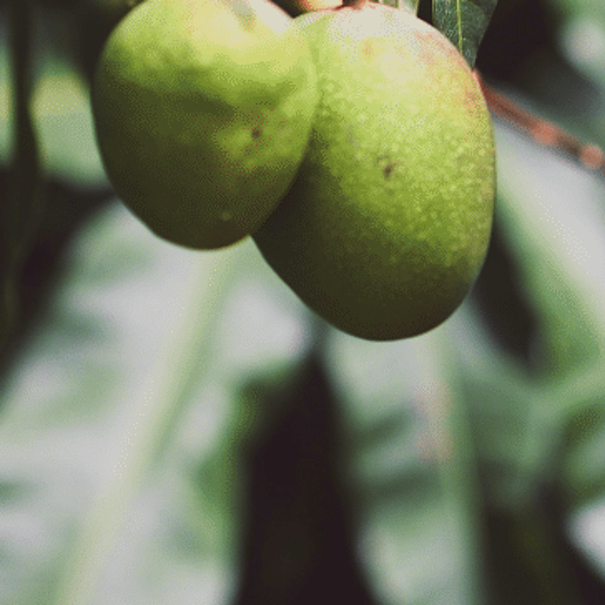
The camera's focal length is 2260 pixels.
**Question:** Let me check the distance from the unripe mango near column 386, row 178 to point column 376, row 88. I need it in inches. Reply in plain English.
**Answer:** Best guess: 0.8 inches.

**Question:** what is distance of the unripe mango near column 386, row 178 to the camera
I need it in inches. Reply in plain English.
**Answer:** The depth is 20.9 inches.

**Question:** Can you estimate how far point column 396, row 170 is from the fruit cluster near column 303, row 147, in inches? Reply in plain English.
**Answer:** They're about 0.9 inches apart.

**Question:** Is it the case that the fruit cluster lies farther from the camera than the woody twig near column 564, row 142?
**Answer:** No.

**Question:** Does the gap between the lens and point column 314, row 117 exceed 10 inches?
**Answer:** Yes.

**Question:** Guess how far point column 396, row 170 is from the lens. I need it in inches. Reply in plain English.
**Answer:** About 20.9 inches.

